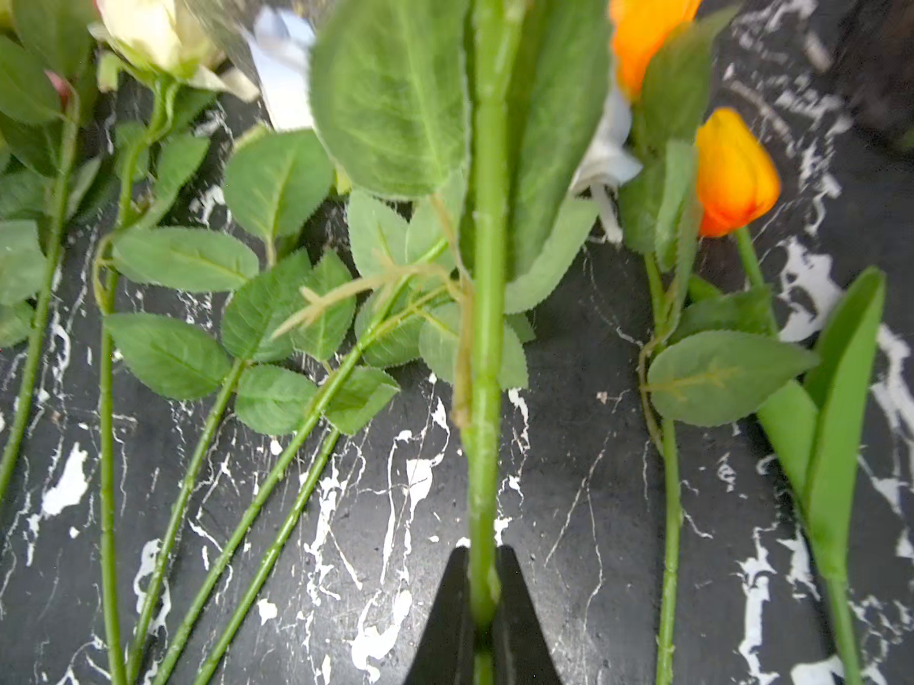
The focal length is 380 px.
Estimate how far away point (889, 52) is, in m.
0.144
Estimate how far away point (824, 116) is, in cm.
17.2
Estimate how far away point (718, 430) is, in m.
0.164
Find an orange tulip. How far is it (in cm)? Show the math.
Location: (737, 172)
Edge pixels: (731, 109), (742, 226)
Size in pixels = √((742 - 731)² + (226 - 109)²) = 118 px
Actual size ≈ 4.4 cm
Distance = focal length · actual size / size in pixels = 380 · 4.4 / 118 = 14.2 cm
